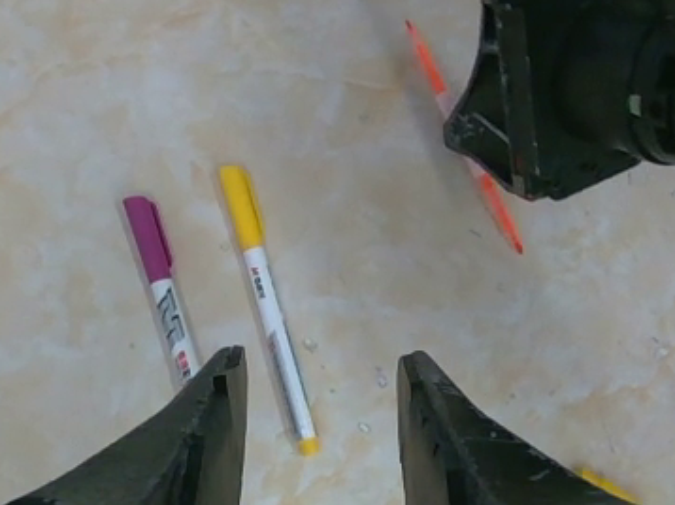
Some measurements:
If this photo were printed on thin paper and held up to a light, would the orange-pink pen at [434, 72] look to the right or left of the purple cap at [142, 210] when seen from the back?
left
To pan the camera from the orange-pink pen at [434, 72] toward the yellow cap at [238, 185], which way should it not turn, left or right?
right
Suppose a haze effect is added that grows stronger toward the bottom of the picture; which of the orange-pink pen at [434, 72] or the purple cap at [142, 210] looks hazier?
the purple cap
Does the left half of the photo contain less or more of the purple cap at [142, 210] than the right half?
more
